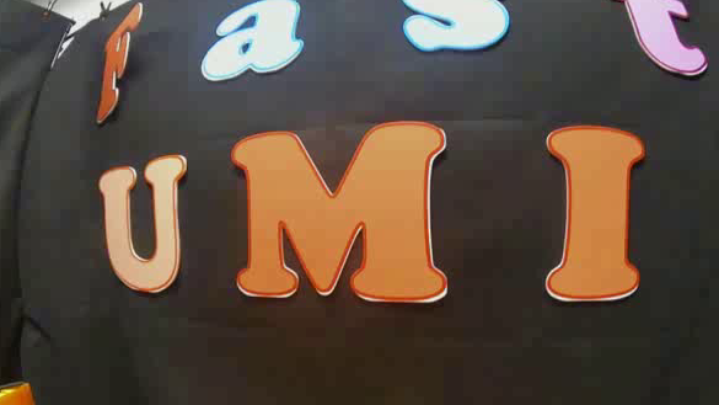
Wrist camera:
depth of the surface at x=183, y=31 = 780 mm
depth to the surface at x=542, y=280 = 540 mm
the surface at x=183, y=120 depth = 739 mm
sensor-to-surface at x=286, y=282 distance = 647 mm
